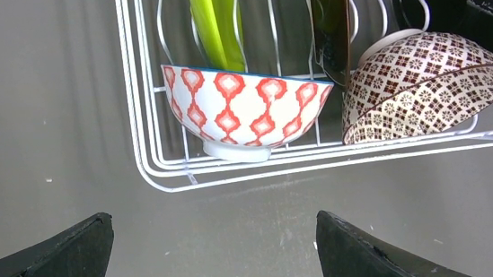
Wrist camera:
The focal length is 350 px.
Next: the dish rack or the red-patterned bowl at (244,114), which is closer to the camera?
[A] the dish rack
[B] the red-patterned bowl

[B] the red-patterned bowl

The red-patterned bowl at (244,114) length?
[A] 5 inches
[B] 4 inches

[B] 4 inches

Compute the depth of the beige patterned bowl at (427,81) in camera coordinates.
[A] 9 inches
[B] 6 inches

[A] 9 inches

